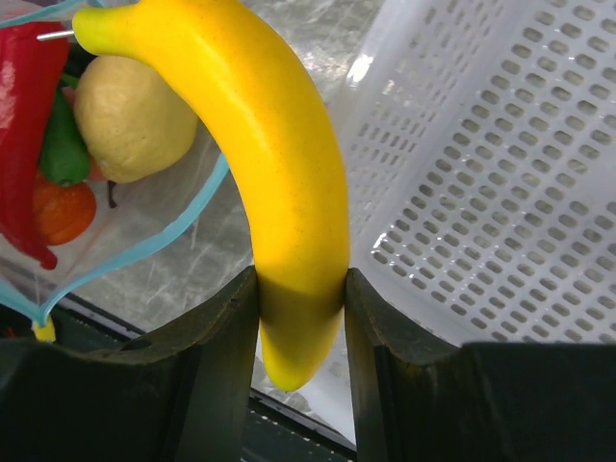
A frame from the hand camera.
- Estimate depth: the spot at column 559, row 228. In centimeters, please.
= 22.8
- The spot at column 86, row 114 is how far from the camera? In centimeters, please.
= 21.9
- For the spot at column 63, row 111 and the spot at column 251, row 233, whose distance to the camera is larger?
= spot at column 63, row 111
